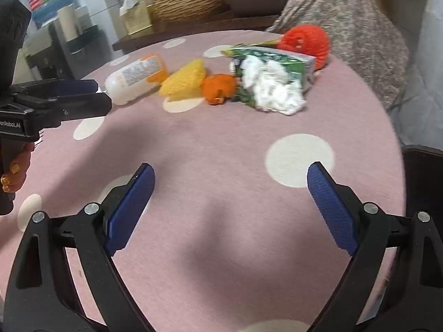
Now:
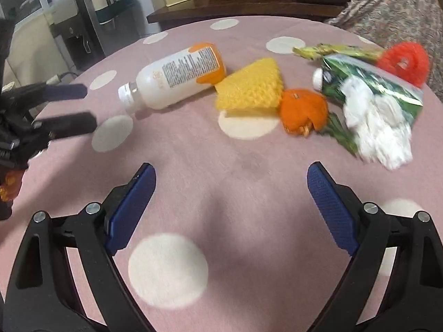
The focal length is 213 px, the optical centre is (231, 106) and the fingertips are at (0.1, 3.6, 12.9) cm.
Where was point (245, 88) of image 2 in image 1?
[177, 77]
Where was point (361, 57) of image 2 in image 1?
[263, 44]
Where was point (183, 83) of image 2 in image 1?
[137, 82]
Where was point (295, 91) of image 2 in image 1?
[213, 75]
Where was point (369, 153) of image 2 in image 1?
[265, 104]
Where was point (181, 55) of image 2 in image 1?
[135, 63]
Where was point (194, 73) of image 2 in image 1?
[144, 74]
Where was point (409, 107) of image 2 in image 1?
[295, 67]
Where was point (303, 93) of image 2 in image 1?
[217, 75]
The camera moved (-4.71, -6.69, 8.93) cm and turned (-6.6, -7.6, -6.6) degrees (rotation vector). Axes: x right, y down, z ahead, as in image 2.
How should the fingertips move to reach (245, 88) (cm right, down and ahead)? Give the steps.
Same point in image 1: (177, 77)
Lens distortion: small
Without the rotation = (177, 77) rotated by (6.6, 7.6, 6.6) degrees = (210, 48)
Disparity in y = 48 - 88 = -40 px
Pixels from centre = 48 - 106 = -58 px
Depth = (focal length × move down - pixels from centre × move ahead) / disparity = (213 × (-6.69) - (-58) × 8.93) / (-40) = (-1424.97 - (-517.94)) / (-40) = -907.03 / (-40) = 22.7 cm
Right of the camera = (x - centre x) × depth / focal length = (245 - 231) × 22.7 / 213 = 1.5 cm
Down from the camera = (y - centre y) × depth / focal length = (88 - 106) × 22.7 / 213 = -1.9 cm
Offset = (right, down, depth) - fingertips = (1.5, -1.9, 22.7) - (0.1, 3.6, 12.9) = (1.4, -5.5, 9.8) cm
Is that point where the fingertips would close? no
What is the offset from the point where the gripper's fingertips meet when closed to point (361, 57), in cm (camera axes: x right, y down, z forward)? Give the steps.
Same point in image 1: (263, 44)
Lens distortion: too large to triangulate
Depth ≈ 21.7 cm
Right of the camera ≈ 15.6 cm
Down from the camera ≈ -5.9 cm
Offset = (right, down, depth) - fingertips = (15.6, -5.9, 21.7) - (0.1, 3.6, 12.9) = (15.5, -9.5, 8.8) cm
Is that point where the fingertips would close? no
